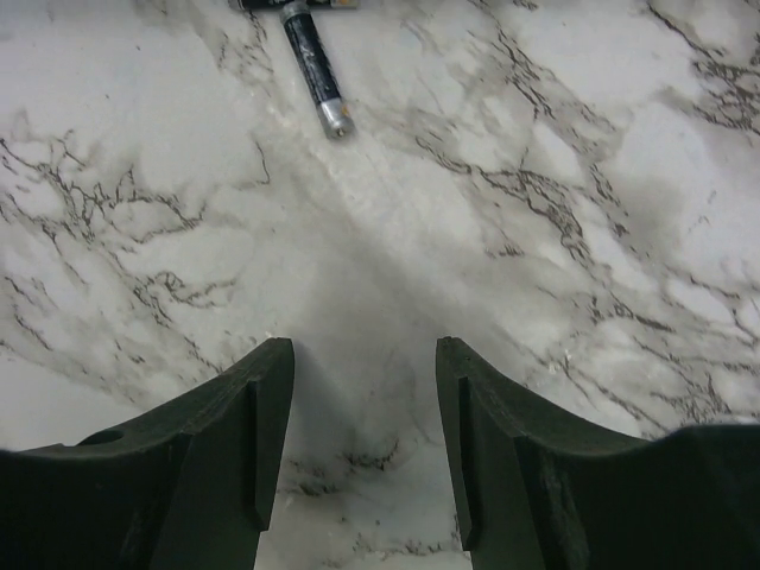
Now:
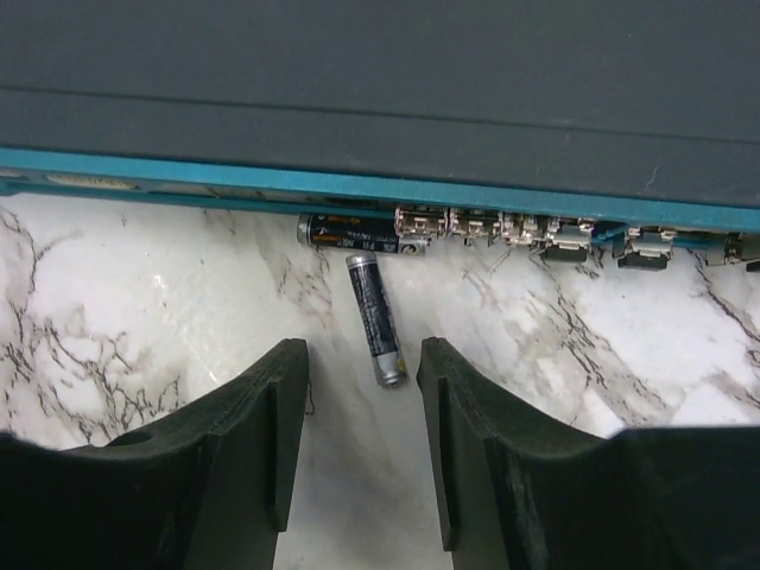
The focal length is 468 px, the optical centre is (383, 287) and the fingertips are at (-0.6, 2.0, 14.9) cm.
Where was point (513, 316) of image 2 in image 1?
[455, 59]
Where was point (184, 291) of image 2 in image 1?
[125, 80]
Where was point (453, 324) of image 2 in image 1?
[396, 75]
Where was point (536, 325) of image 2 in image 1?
[479, 65]
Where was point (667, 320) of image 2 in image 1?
[610, 42]
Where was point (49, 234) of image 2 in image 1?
out of view
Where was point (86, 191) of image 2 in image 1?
out of view
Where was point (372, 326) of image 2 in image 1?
[313, 74]
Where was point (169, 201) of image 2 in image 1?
out of view
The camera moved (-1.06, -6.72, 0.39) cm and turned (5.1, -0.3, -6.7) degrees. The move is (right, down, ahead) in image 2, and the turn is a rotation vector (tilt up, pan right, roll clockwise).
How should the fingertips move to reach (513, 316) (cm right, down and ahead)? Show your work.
Same point in image 1: (455, 59)
Lens distortion: small
Without the rotation = (455, 59) rotated by (-5.1, 0.3, 6.7) degrees = (478, 118)
Parallax in y = 118 - 316 = -198 px
Pixels from centre = 118 - 287 = -169 px
Depth = (focal length * move down - pixels from centre * move ahead) / parallax = (468 * (-6.72) - (-169) * 0.39) / (-198) = (-3144.96 - (-65.91)) / (-198) = -3079.05 / (-198) = 15.6 cm
Right of the camera = (x - centre x) * depth / focal length = (513 - 383) * 15.6 / 468 = 4.3 cm
Down from the camera = (y - centre y) * depth / focal length = (316 - 287) * 15.6 / 468 = 1.0 cm
Offset = (right, down, depth) - fingertips = (4.3, 1.0, 15.6) - (-0.6, 2.0, 14.9) = (4.9, -1.0, 0.7) cm
Between the fingers? maybe
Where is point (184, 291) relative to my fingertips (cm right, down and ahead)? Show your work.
Same point in image 1: (125, 80)
Lens distortion: small
Without the rotation = (125, 80) rotated by (-5.1, 0.3, 6.7) degrees = (160, 101)
Parallax in y = 101 - 291 = -190 px
Pixels from centre = 101 - 287 = -186 px
Depth = (focal length * move down - pixels from centre * move ahead) / parallax = (468 * (-6.72) - (-186) * 0.39) / (-190) = (-3144.96 - (-72.54)) / (-190) = -3072.42 / (-190) = 16.2 cm
Right of the camera = (x - centre x) * depth / focal length = (184 - 383) * 16.2 / 468 = -6.9 cm
Down from the camera = (y - centre y) * depth / focal length = (291 - 287) * 16.2 / 468 = 0.1 cm
Offset = (right, down, depth) - fingertips = (-6.9, 0.1, 16.2) - (-0.6, 2.0, 14.9) = (-6.3, -1.9, 1.3) cm
Between the fingers? no
